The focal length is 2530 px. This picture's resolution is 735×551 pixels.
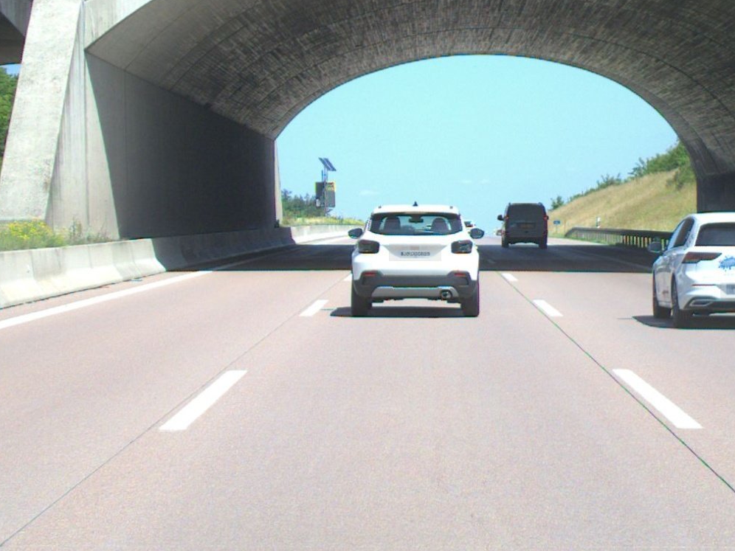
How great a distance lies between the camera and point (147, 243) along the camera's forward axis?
54242 millimetres

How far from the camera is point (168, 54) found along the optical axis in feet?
203

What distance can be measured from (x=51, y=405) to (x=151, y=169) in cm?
4194

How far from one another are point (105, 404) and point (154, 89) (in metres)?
43.2

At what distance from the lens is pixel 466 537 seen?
11.7 meters

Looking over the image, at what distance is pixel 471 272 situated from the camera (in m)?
32.3

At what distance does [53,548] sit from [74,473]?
3.07m

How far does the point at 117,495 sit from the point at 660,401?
7.24 meters

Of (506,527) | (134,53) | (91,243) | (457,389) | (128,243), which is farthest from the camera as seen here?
(134,53)

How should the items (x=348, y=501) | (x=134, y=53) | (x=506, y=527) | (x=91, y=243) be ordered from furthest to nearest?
(x=134, y=53) → (x=91, y=243) → (x=348, y=501) → (x=506, y=527)

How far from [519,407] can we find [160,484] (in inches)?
222

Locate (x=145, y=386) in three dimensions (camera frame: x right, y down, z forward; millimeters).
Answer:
(-1849, 913, 21103)

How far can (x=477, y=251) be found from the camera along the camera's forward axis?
3234 centimetres

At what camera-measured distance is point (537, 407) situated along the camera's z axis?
19.2 meters

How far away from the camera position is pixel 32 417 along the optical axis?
1821cm

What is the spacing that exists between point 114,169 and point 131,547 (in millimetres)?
43119

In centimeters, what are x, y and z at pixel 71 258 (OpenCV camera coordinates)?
(-505, -28, 4345)

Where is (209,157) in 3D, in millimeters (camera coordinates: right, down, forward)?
(-4675, -3481, 75069)

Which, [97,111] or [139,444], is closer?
[139,444]

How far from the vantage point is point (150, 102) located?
200 ft

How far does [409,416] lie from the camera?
18.2 metres

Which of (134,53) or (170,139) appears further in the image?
(170,139)
